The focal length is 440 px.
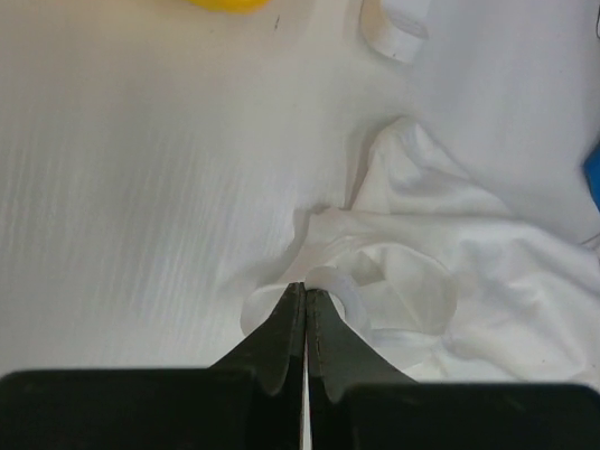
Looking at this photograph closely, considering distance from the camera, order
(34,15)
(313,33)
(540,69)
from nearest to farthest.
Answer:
(34,15)
(313,33)
(540,69)

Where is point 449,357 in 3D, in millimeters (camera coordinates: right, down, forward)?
(86, 76, 247)

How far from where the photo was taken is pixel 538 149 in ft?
0.939

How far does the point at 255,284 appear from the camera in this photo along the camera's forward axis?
24.1cm

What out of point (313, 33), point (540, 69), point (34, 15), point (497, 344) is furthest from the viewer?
point (540, 69)

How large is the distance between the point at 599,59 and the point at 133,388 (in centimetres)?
35.7

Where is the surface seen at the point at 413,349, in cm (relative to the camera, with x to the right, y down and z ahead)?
(6.4, 7.0, 24.3)

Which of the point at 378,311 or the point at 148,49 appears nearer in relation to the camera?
the point at 148,49

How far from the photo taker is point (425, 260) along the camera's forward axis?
0.249 m

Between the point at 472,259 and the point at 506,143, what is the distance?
8.0cm

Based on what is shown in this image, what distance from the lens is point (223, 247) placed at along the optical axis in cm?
23.3

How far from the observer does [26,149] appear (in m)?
0.201

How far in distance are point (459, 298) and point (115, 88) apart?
211 millimetres

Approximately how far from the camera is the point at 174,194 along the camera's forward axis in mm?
222

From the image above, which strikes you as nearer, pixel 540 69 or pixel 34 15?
pixel 34 15

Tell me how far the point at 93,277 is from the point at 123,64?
0.340 feet

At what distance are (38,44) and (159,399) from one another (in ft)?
0.713

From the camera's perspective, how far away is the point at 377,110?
0.249 metres

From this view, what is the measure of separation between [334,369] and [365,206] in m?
0.172

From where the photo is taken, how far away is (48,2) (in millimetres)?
196

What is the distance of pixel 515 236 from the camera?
0.265 m

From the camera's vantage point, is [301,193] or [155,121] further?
[301,193]

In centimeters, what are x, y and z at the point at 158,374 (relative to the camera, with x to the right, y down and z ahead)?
(-1.1, 1.2, 3.4)
